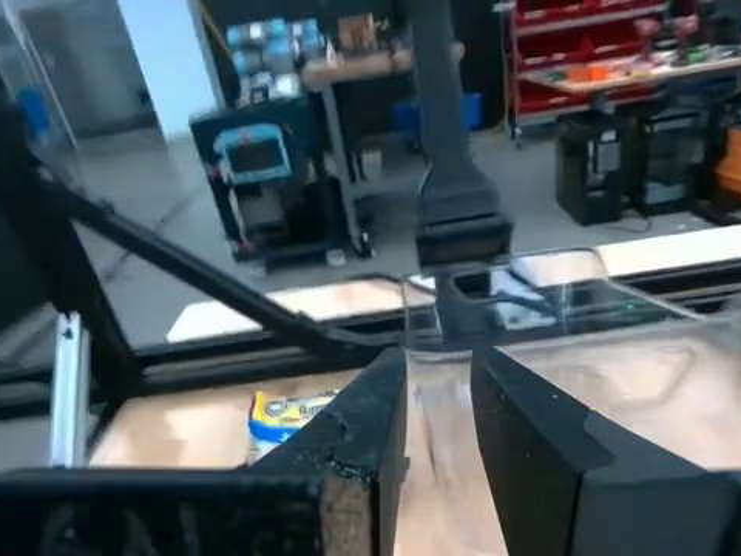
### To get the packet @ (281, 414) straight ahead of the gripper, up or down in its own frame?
down

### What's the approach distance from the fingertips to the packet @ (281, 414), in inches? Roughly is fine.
10 inches

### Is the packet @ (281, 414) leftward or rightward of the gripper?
left

